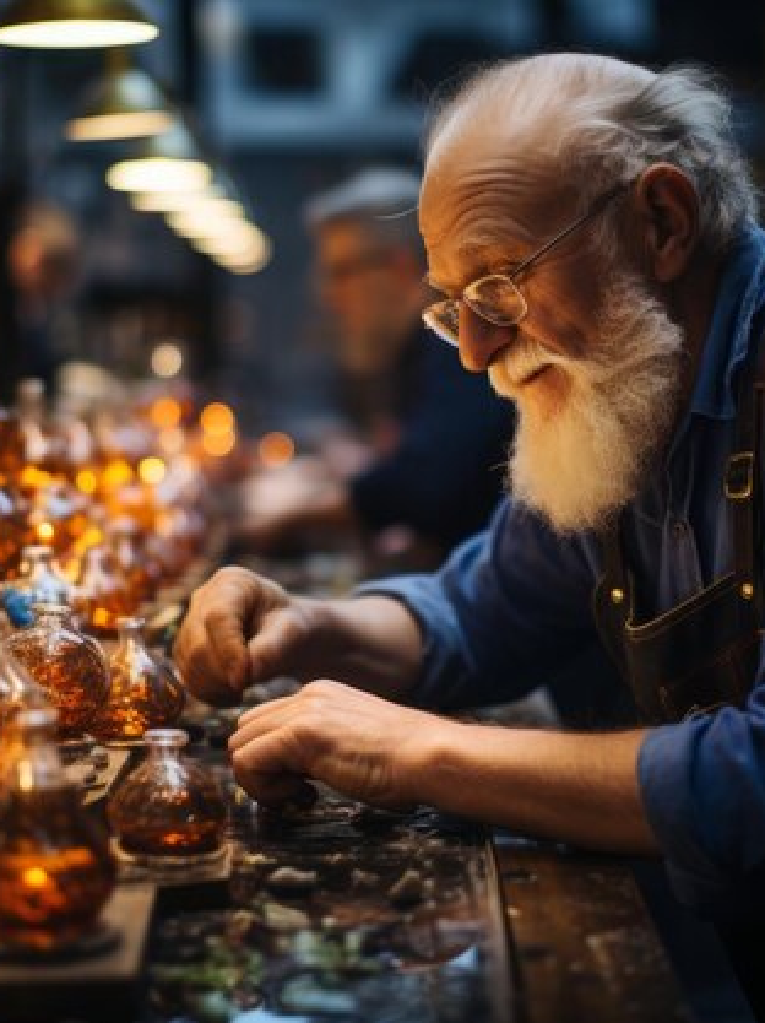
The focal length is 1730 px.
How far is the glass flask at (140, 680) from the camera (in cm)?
260.4
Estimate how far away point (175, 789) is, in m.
2.125
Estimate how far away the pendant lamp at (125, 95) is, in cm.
541.8
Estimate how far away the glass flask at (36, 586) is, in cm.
285.2
